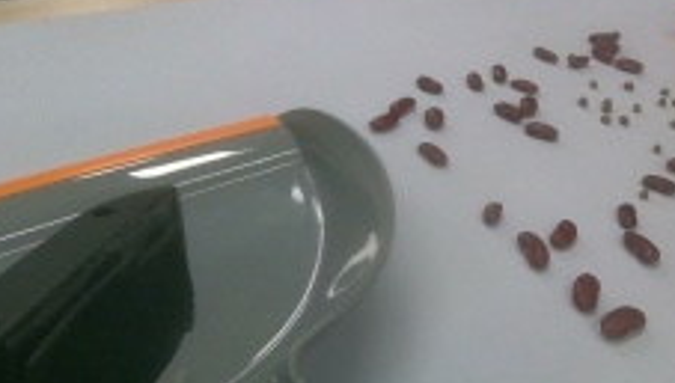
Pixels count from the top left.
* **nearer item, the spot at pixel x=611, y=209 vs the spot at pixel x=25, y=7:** spot at pixel x=611, y=209
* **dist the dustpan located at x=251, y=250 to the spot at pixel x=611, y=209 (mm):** 141
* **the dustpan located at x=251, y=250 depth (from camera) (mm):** 226
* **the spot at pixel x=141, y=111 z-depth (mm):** 302
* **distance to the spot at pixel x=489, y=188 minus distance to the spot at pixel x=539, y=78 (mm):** -83
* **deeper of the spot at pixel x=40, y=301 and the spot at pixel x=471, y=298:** spot at pixel x=471, y=298
